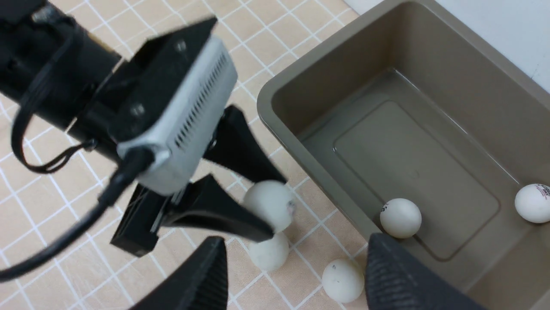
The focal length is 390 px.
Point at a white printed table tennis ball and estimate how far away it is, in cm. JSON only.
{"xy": [400, 214], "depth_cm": 38.5}
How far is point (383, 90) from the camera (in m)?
0.48
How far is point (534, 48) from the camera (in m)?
0.36
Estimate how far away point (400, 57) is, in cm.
46.9
